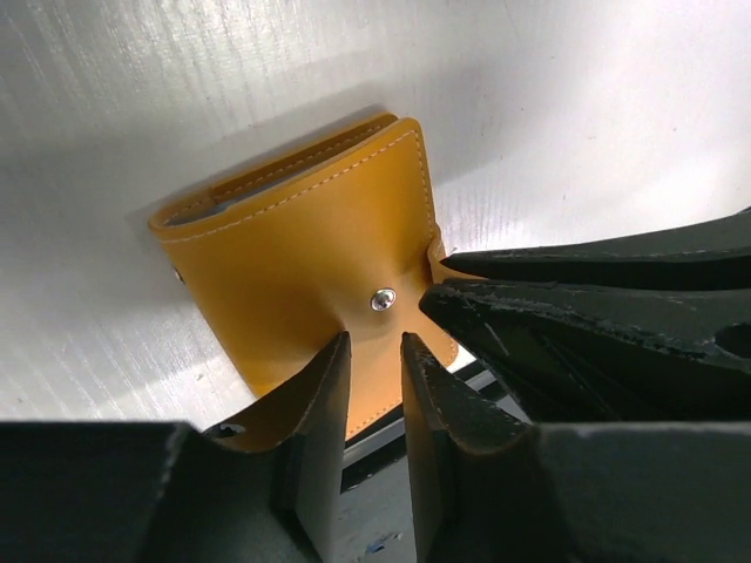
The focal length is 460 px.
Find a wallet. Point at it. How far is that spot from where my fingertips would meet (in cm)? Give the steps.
Where the fingertips would meet: pixel (368, 340), depth ≈ 14.9 cm
Wallet: pixel (295, 246), depth ≈ 12.5 cm
Ahead = object depth − fingertip depth = 12.5 − 14.9 = -2.4 cm
Right of the fingertips ≈ -2.0 cm
Down from the fingertips ≈ -2.8 cm
Total distance = √(ahead² + right² + down²) = √((-2.4)² + (-2.0)² + (-2.8)²) = 4.2 cm
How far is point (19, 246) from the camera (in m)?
0.11
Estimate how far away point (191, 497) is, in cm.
3.8
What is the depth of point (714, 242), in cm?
10.9
